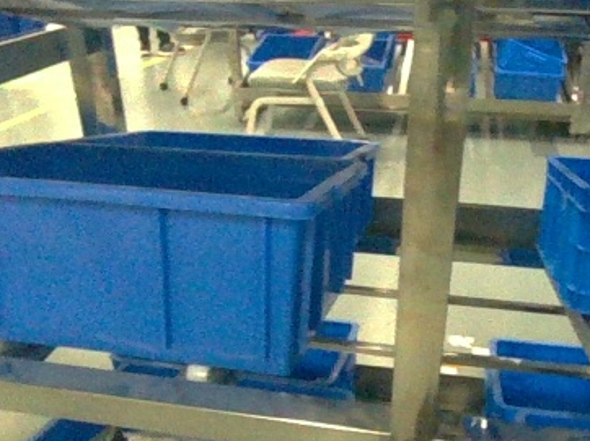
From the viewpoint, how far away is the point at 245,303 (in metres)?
0.606

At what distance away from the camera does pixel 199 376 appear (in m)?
0.639

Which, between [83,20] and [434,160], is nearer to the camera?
[434,160]

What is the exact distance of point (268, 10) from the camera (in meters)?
0.862

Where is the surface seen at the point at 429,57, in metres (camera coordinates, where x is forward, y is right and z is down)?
(0.426, 0.085, -0.102)

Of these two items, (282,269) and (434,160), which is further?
(282,269)

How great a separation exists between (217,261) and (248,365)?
0.346 ft

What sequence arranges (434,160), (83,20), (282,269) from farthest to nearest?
(83,20) > (282,269) > (434,160)

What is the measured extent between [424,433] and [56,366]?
370 millimetres

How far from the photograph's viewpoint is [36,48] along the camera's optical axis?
1198mm

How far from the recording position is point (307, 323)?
63.4 centimetres

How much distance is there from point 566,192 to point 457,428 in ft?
1.619

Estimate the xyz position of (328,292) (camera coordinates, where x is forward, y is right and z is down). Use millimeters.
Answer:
(785, 40, 86)

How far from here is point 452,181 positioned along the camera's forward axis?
1.479 feet

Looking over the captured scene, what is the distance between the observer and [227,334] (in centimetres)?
62.0

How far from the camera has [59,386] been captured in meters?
0.623

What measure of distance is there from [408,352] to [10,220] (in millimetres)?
395

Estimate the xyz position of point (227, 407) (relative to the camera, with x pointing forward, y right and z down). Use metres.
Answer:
(0.585, -0.061, 0.169)

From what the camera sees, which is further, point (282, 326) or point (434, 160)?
point (282, 326)

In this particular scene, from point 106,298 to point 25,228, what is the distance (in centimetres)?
9.9

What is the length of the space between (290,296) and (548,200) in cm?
61.1

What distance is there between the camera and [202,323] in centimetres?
62.4

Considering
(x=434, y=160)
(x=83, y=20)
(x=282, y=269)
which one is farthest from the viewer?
(x=83, y=20)
